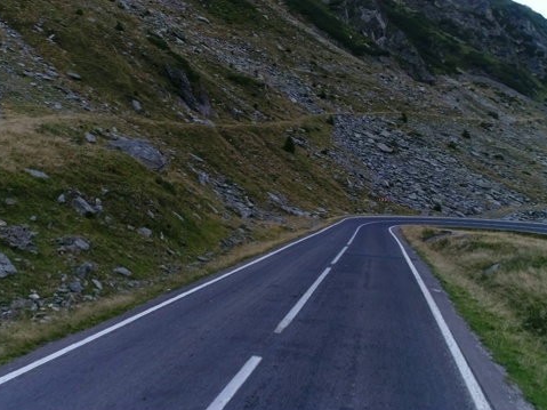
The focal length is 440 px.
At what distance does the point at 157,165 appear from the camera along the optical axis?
21973 mm

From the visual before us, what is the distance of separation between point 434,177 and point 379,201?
11.9 m

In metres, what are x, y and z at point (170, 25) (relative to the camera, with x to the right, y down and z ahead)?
(-13.85, -24.14, 59.05)

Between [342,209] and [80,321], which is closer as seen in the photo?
[80,321]

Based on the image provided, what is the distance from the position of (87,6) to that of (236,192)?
91.4ft

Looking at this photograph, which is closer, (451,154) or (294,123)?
(294,123)

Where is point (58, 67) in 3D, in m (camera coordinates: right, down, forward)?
(-15.82, -10.10, 32.10)

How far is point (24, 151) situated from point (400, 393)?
14286 mm

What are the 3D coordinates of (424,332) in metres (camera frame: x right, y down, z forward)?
(2.95, 2.51, 8.72)

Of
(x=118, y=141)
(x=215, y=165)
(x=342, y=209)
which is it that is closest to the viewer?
(x=118, y=141)

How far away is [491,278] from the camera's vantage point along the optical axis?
1492cm

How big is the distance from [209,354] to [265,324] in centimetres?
184

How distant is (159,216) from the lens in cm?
1679

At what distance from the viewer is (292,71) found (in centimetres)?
7069

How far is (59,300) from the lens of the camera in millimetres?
9502

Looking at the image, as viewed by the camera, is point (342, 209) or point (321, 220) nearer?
point (321, 220)

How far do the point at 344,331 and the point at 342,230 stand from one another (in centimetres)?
2288

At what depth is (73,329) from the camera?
318 inches

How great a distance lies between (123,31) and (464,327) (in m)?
42.0

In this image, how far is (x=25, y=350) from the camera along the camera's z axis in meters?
7.01

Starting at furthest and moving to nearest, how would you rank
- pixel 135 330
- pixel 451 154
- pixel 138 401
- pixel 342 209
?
pixel 451 154 > pixel 342 209 > pixel 135 330 > pixel 138 401

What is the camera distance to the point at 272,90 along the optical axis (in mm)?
61066

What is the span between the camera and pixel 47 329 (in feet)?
25.8
